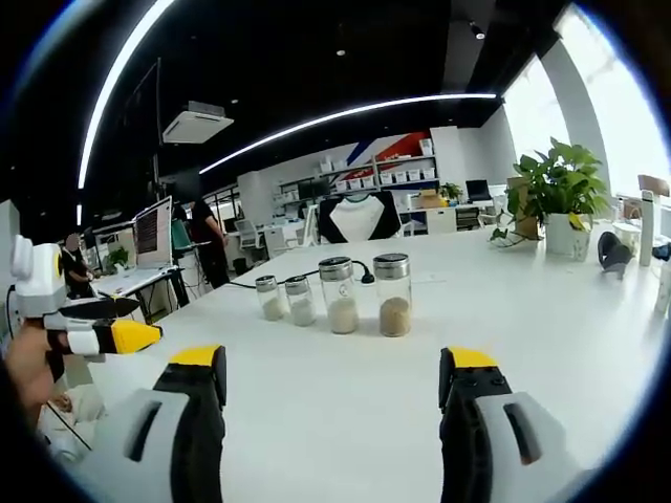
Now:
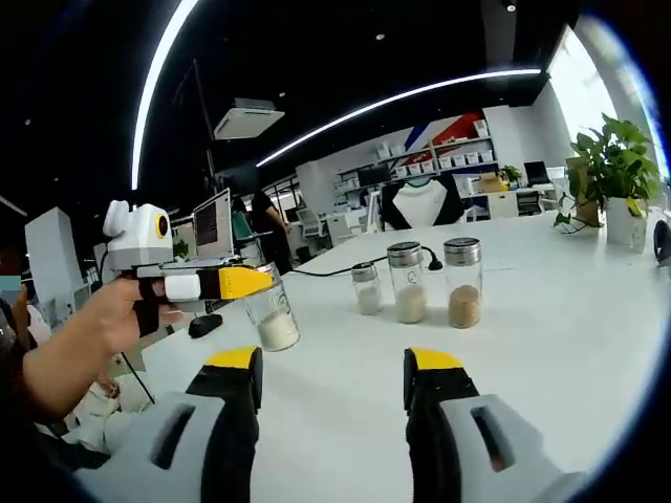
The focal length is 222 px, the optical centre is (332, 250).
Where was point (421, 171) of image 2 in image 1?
[362, 186]
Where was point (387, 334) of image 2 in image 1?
[320, 345]
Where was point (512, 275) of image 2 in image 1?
[444, 286]
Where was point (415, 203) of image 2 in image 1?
[352, 218]
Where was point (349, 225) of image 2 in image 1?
[286, 238]
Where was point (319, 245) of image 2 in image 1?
[255, 257]
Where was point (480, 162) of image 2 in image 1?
[422, 179]
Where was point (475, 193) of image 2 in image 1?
[413, 208]
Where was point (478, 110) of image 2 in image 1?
[425, 130]
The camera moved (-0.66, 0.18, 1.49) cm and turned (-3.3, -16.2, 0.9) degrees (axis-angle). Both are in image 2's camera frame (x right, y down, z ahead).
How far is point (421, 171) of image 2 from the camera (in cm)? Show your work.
Match in image 1: (362, 186)
Lens distortion: too large to triangulate
Estimated depth ≈ 455.5 cm
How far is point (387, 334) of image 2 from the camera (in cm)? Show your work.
Match in image 1: (320, 345)
Lens distortion: small
With the camera's turn undone = (320, 345) rotated by (3.3, 16.2, -0.9) degrees = (385, 332)
Parallax in x = 385 − 387 = -2 px, too small to triangulate
Estimated depth ≈ 31.5 cm
